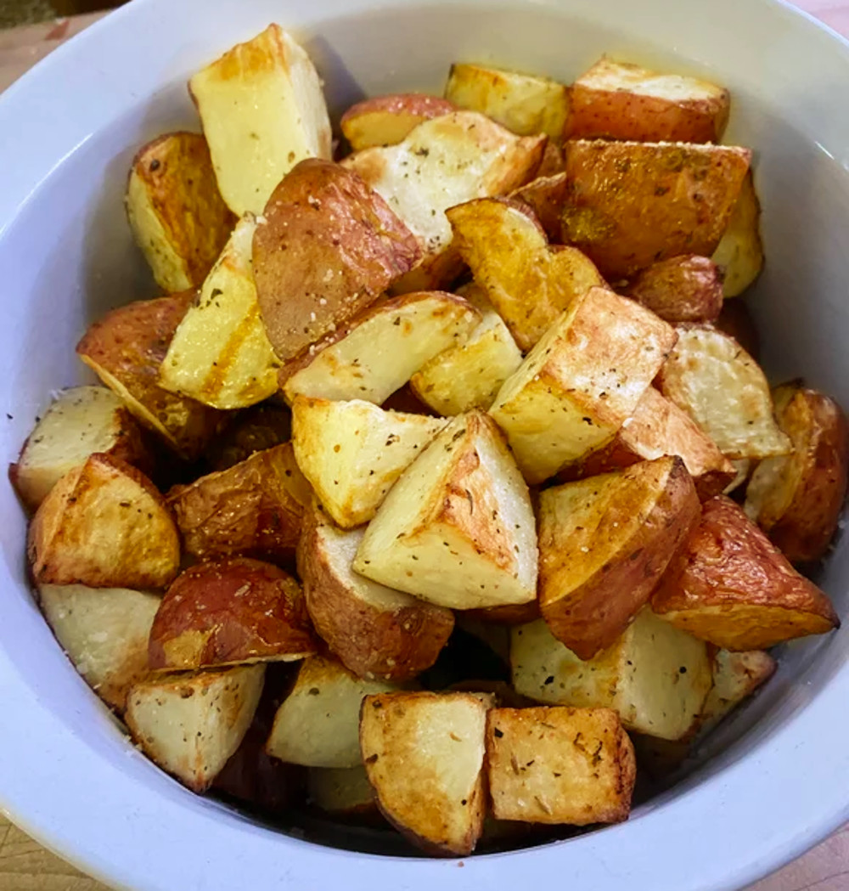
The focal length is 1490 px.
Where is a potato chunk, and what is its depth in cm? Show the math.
Pixel: (610, 549)
Edge pixels: (555, 636), (666, 458)
Size in pixels = sqrt((666 - 555)^2 + (636 - 458)^2) = 210 px
True size ≈ 3.9 cm
Depth = focal length * true size / size in pixels = 1490 * 3.9 / 210 = 27.7 cm
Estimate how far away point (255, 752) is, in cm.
30.3
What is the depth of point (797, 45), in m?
0.322
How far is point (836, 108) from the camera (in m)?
0.316
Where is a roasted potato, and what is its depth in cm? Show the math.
Pixel: (324, 253)
Edge pixels: (278, 355), (358, 177)
Size in pixels = sqrt((358 - 278)^2 + (355 - 177)^2) = 195 px
True size ≈ 3.8 cm
Depth = focal length * true size / size in pixels = 1490 * 3.8 / 195 = 29.0 cm
